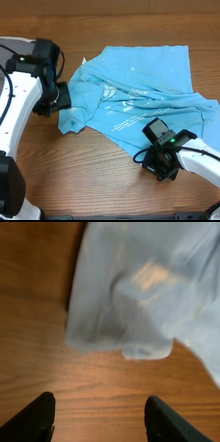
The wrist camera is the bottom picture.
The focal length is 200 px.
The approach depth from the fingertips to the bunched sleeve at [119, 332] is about 90 millimeters.
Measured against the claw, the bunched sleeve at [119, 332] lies right.
